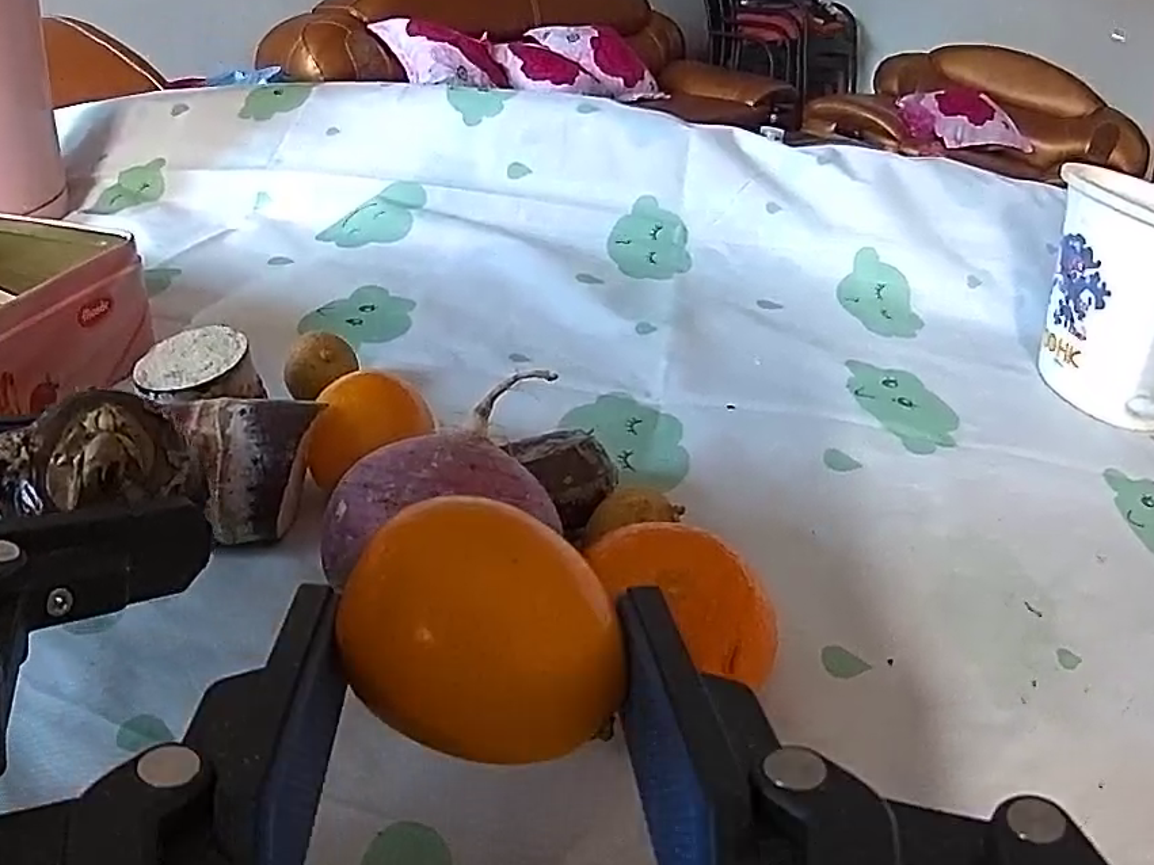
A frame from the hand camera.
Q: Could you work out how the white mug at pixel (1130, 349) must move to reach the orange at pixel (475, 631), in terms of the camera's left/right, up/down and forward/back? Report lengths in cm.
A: Left: 27.2 centimeters / down: 4.8 centimeters / back: 16.7 centimeters.
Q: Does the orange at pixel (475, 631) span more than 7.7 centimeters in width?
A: No.
